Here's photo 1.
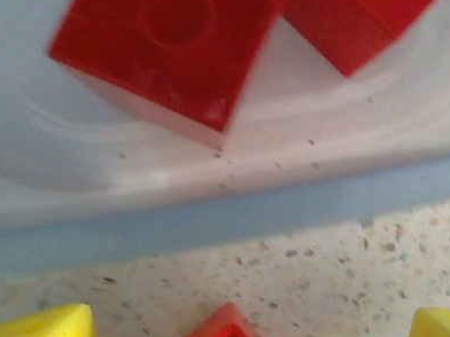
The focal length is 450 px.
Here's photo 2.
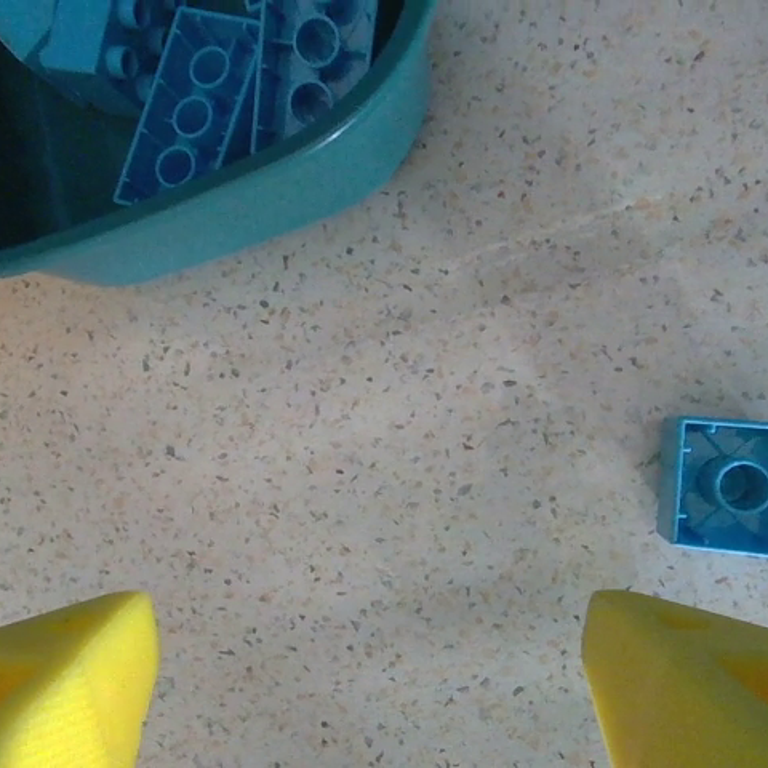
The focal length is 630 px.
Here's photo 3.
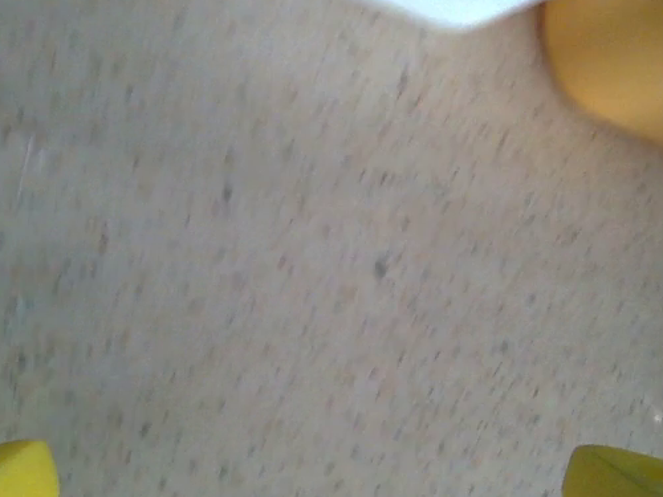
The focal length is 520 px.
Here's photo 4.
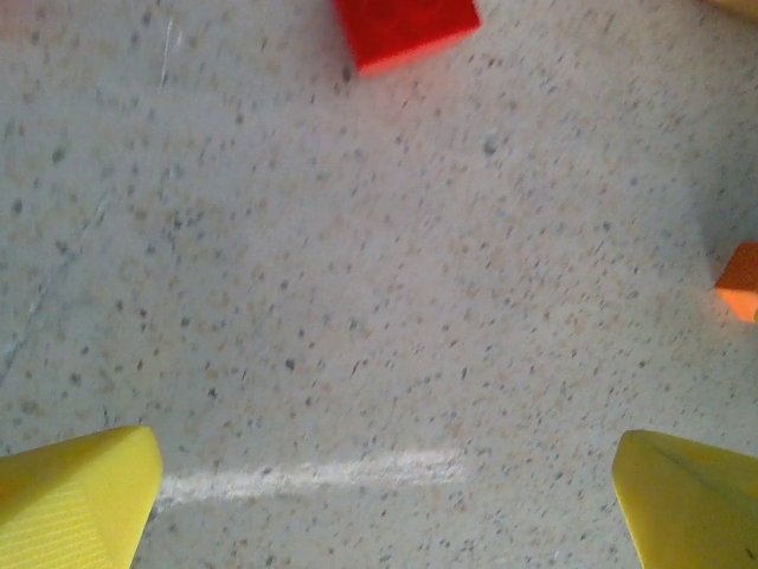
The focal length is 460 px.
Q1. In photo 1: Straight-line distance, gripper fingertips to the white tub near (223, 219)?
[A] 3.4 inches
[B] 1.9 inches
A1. B

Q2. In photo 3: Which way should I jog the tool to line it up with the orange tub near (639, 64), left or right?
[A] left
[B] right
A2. B

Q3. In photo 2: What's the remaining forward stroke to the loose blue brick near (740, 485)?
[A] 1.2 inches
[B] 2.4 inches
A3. B

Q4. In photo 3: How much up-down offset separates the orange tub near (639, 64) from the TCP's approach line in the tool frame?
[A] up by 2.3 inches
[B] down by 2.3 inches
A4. A

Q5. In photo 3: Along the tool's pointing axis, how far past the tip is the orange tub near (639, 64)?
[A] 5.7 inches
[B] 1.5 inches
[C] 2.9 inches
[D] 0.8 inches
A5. A

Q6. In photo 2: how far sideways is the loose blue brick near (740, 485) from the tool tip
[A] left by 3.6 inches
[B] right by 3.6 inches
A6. B

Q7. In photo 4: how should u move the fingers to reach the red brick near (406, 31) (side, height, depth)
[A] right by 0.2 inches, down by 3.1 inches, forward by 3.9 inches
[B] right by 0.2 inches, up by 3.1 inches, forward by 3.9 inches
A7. B

